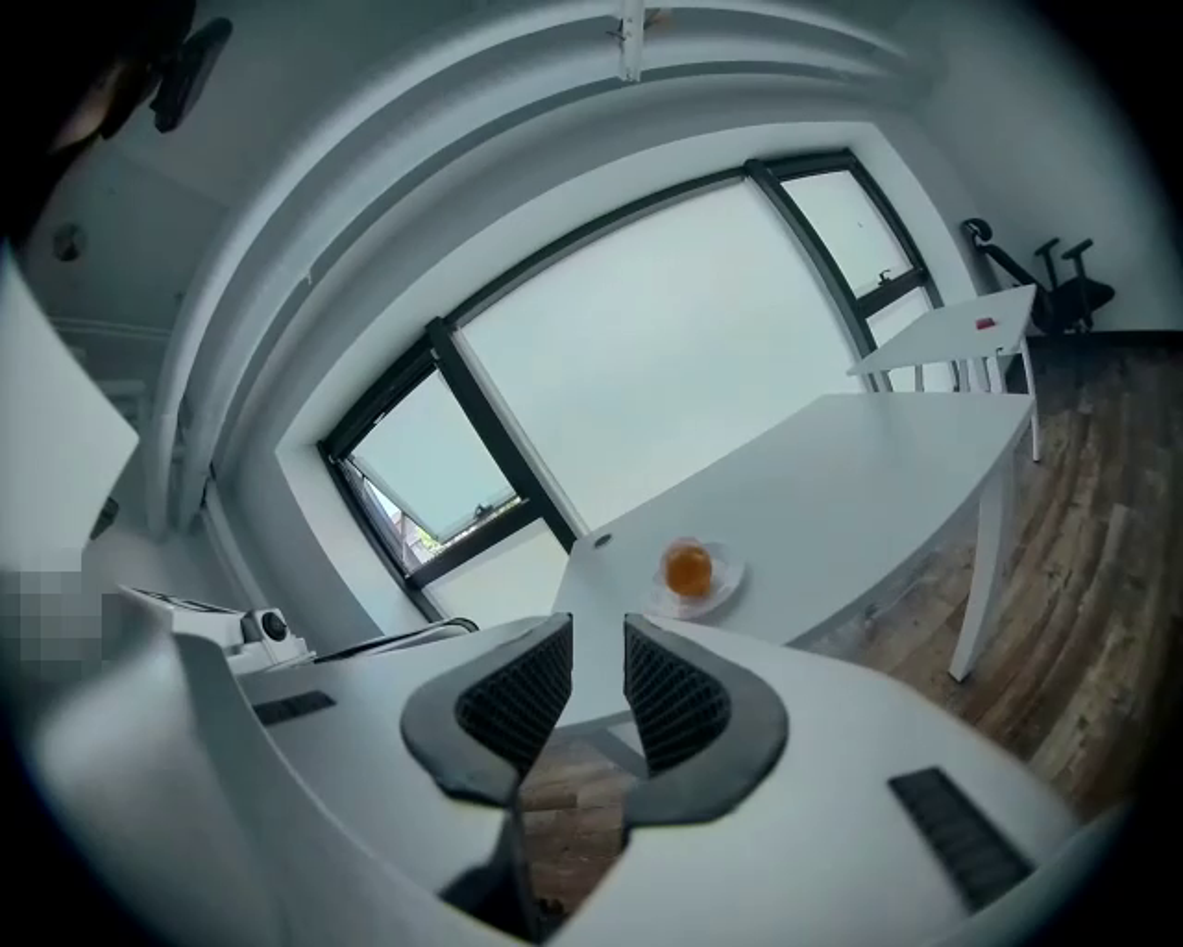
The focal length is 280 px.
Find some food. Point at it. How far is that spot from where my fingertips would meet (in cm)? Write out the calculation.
Where the fingertips would meet: at (580, 600), depth: about 10.7 cm
Food: at (688, 563), depth: about 33.8 cm
Ahead = object depth - fingertip depth = 33.8 - 10.7 = 23.1 cm
Right of the fingertips: about 12.3 cm
Down from the fingertips: about 6.8 cm
Straight-line distance = sqrt(ahead^2 + right^2 + down^2) = sqrt(23.1^2 + 12.3^2 + 6.8^2) = 27.0 cm
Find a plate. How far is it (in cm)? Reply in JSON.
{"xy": [668, 603], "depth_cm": 35.4}
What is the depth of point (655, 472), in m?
1.135
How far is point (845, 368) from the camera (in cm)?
102.6
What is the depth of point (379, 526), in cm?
118.3
